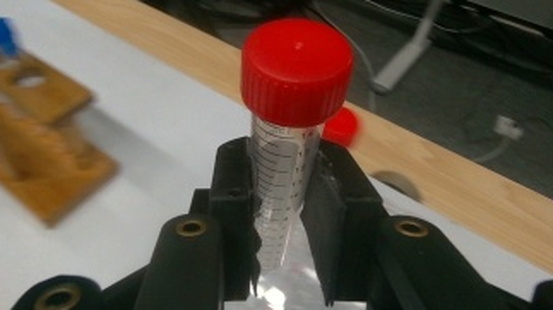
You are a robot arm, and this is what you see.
Give your best guess for how wide the cap at (297, 60) is.
A. 5.7 cm
B. 1.7 cm
C. 3.1 cm
Answer: B.
